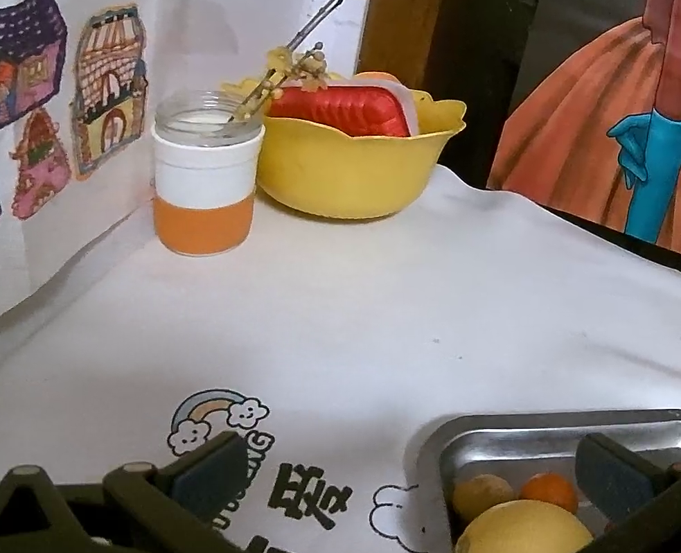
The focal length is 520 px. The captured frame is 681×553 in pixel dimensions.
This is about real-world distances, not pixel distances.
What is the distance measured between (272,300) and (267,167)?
0.128 meters

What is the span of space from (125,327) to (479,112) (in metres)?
0.630

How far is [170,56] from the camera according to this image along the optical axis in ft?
1.137

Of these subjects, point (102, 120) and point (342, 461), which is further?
point (102, 120)

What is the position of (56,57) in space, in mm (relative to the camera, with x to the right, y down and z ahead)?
(-161, -122, 236)

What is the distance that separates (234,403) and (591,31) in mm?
695

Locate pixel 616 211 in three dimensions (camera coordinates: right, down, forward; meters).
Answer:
(0.447, -0.114, 0.749)

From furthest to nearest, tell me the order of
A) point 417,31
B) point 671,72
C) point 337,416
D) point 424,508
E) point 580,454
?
1. point 671,72
2. point 417,31
3. point 337,416
4. point 424,508
5. point 580,454

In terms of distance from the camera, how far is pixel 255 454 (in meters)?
0.246

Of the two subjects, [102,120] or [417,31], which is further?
[417,31]

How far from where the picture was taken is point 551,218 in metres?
0.535

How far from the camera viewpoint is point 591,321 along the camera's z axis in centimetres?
38.1

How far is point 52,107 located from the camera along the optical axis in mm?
248

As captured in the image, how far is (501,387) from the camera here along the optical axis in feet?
1.012

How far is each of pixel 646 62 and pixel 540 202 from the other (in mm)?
291

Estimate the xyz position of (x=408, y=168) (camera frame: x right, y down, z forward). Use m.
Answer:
(0.054, -0.089, 0.414)

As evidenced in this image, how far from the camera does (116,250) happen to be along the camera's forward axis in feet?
1.178

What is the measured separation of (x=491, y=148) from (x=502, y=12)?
22.0 cm

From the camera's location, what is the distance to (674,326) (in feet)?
1.292

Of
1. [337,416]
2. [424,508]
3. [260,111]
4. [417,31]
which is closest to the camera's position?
[424,508]

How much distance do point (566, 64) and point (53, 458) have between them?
30.16 inches

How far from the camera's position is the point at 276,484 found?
0.233m
